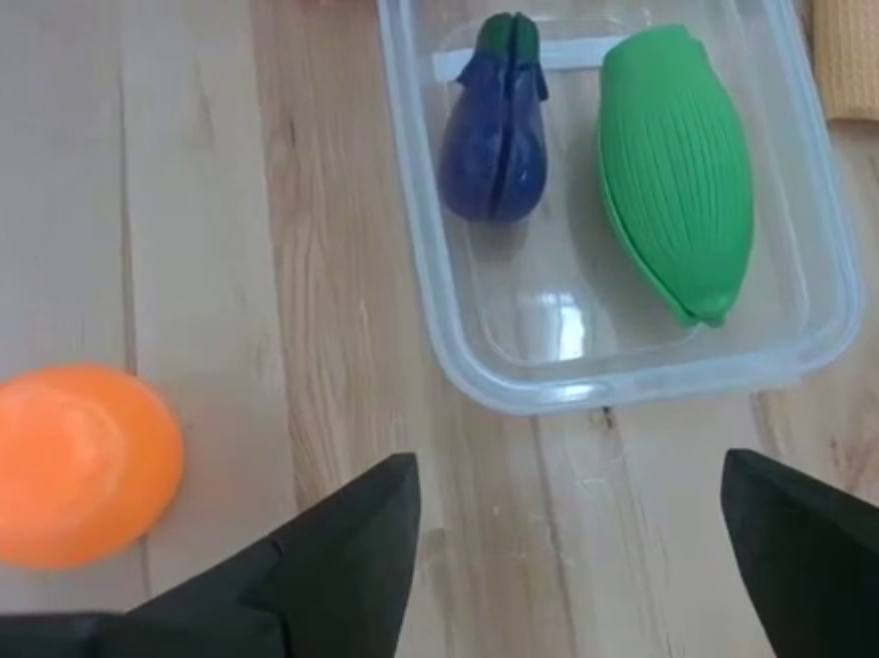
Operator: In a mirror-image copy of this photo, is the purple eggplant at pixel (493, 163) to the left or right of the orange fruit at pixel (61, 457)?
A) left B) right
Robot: A) left
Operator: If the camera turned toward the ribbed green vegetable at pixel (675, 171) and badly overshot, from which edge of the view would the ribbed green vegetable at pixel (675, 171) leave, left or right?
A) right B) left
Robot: B) left
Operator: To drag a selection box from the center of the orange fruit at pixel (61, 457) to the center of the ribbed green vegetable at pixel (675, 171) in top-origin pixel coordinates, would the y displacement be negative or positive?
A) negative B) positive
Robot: A) negative
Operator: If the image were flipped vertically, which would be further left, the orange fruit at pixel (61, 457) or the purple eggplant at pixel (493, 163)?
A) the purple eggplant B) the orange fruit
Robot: B) the orange fruit
